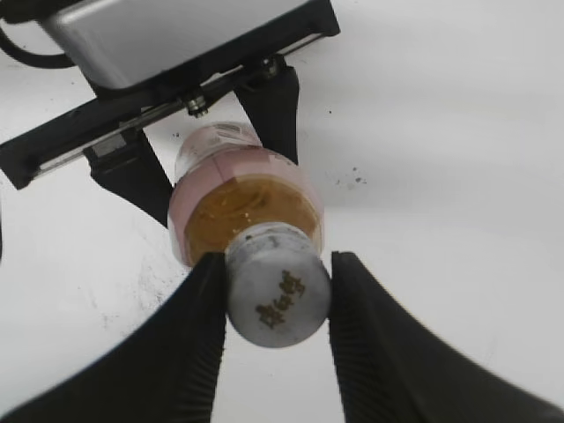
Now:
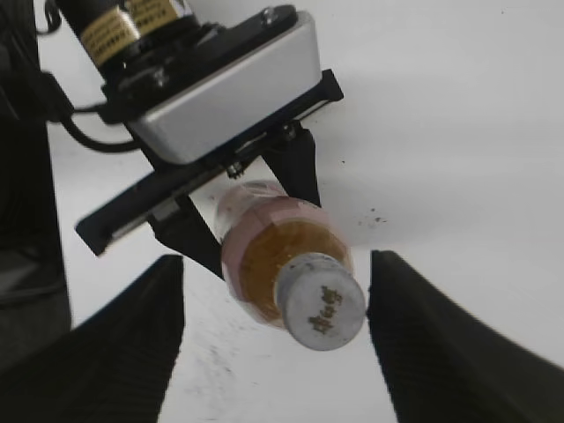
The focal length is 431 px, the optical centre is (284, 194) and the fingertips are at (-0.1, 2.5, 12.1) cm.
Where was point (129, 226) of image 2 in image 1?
[62, 159]
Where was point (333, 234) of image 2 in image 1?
[306, 199]
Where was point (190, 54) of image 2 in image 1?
out of view
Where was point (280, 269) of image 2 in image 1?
[236, 236]
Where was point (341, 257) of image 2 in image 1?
[311, 229]
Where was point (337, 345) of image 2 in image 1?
[286, 343]
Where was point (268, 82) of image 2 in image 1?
out of view
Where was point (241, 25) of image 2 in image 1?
out of view
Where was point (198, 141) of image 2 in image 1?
[137, 61]
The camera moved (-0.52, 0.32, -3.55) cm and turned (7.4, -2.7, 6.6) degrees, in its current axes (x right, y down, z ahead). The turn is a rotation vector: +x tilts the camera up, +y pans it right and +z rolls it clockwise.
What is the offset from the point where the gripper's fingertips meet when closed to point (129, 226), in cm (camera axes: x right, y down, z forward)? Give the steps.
Match in image 1: (62, 159)
Lens distortion: small
With the camera's turn undone = (62, 159) rotated by (-7.4, 2.7, -6.6) degrees = (87, 239)
Parallax in x = 87 - 129 = -42 px
Pixels from centre = 87 - 284 = -197 px
Depth = (focal length · move right - pixels from centre · move ahead) / parallax = (431 · (-0.52) - (-197) · (-3.55)) / (-42) = (-224.12 - 699.35) / (-42) = -923.47 / (-42) = 22.0 cm
Right of the camera = (x - centre x) · depth / focal length = (129 - 284) · 22.0 / 431 = -7.9 cm
Down from the camera = (y - centre y) · depth / focal length = (226 - 194) · 22.0 / 431 = 1.6 cm
Offset = (right, down, depth) - fingertips = (-7.9, 1.6, 22.0) - (-0.1, 2.5, 12.1) = (-7.8, -0.9, 9.9) cm
Between the fingers? no
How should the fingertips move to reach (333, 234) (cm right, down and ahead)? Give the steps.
Match in image 1: (306, 199)
Lens distortion: small
With the camera's turn undone = (306, 199) rotated by (-7.4, 2.7, -6.6) degrees = (330, 251)
Parallax in y = 251 - 234 = 17 px
Pixels from centre = 251 - 194 = 57 px
Depth = (focal length · move down - pixels from centre · move ahead) / parallax = (431 · 0.32 - 57 · (-3.55)) / 17 = (137.92 - (-202.35)) / 17 = 340.27 / 17 = 20.0 cm
Right of the camera = (x - centre x) · depth / focal length = (333 - 284) · 20.0 / 431 = 2.3 cm
Down from the camera = (y - centre y) · depth / focal length = (234 - 194) · 20.0 / 431 = 1.9 cm
Offset = (right, down, depth) - fingertips = (2.3, 1.9, 20.0) - (-0.1, 2.5, 12.1) = (2.4, -0.6, 7.9) cm
Between the fingers? no
